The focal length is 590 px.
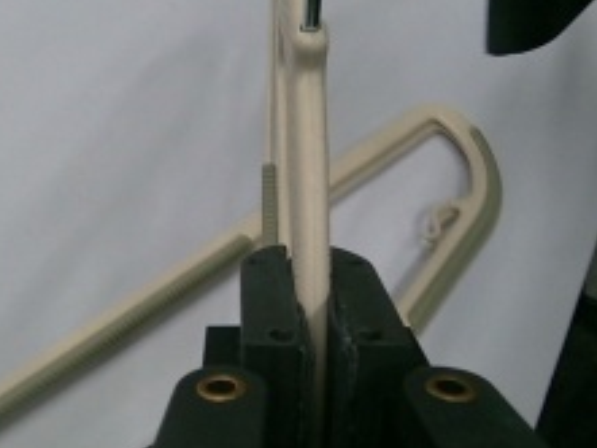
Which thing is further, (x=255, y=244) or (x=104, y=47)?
(x=104, y=47)

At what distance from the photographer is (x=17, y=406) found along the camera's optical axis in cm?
21.8

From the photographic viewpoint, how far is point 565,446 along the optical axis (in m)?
0.312

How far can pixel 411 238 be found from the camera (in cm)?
27.9

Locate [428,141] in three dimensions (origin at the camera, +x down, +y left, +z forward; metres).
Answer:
(-0.042, -0.066, 0.316)

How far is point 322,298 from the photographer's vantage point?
0.092 meters

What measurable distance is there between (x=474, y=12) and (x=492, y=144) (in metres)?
0.111

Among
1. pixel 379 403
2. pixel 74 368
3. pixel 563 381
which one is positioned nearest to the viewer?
pixel 379 403

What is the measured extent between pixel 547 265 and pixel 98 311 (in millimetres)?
201

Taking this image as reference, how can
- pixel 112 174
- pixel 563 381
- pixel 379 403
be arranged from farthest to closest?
pixel 563 381
pixel 112 174
pixel 379 403

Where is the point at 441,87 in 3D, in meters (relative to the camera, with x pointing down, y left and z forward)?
(-0.075, -0.078, 0.341)

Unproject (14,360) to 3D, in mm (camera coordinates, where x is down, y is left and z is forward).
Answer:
(57, 119, 231)

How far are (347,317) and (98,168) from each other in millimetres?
241

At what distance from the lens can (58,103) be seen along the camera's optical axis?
321mm

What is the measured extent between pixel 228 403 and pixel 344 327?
2.2 centimetres

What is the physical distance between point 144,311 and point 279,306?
16.9cm

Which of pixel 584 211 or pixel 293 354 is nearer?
pixel 293 354

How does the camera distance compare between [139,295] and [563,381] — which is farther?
[563,381]

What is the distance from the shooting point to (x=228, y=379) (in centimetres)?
7.2

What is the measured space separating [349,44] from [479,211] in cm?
13.8

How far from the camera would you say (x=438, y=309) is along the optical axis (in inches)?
10.14

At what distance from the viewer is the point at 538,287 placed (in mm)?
267

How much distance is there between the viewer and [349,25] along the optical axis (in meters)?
0.371
